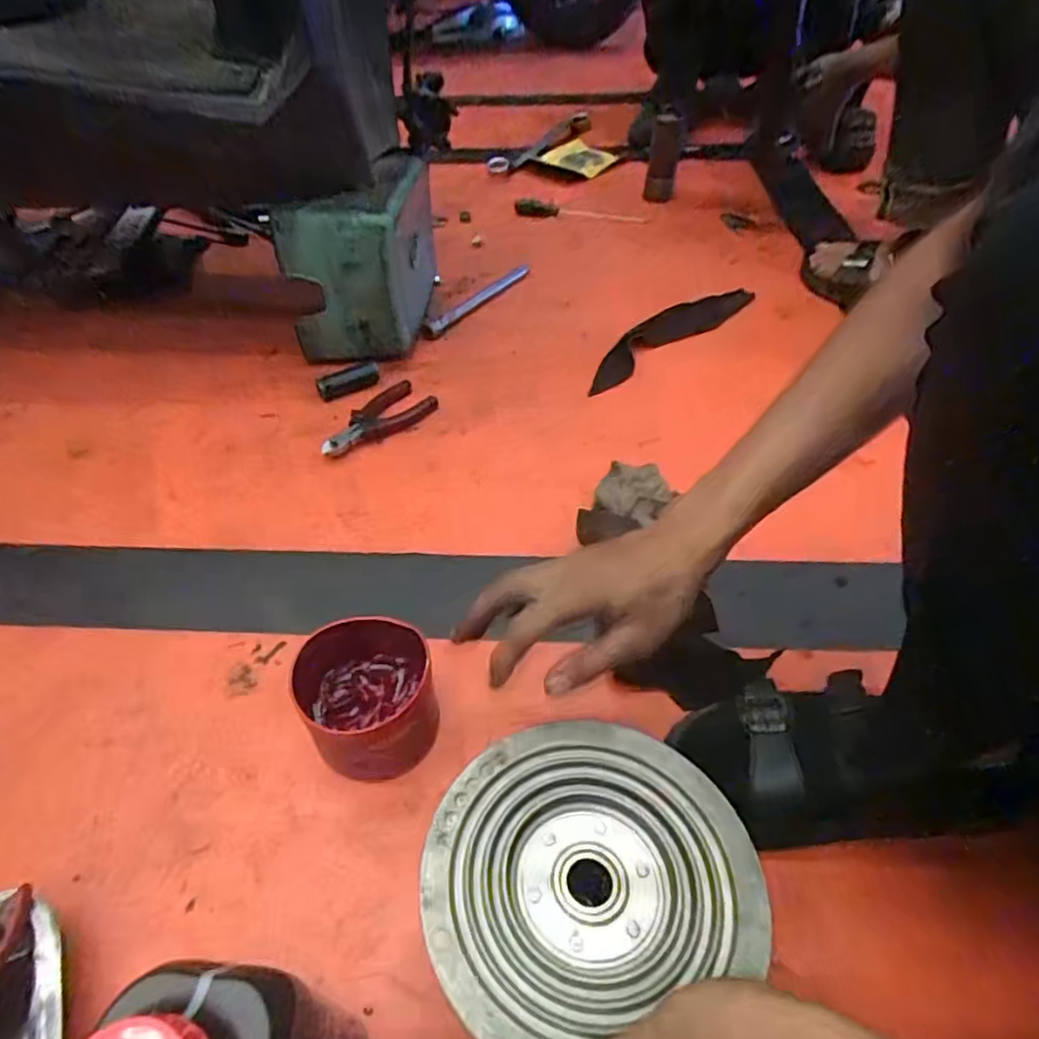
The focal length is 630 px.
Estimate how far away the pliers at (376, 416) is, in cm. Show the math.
Edges: (326, 457), (433, 395)
Real size across the line of sight ≈ 14.7 cm
Size in pixels = √((433 - 326)² + (457 - 395)²) = 124 px
Depth = focal length × real size / size in pixels = 630 × 14.7 / 124 = 74.7 cm
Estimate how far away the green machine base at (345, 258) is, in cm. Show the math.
Edges: (390, 156), (390, 360)
Real size across the line of sight ≈ 27.2 cm
Size in pixels = 360 - 156 = 204 px
Depth = focal length × real size / size in pixels = 630 × 27.2 / 204 = 84.0 cm
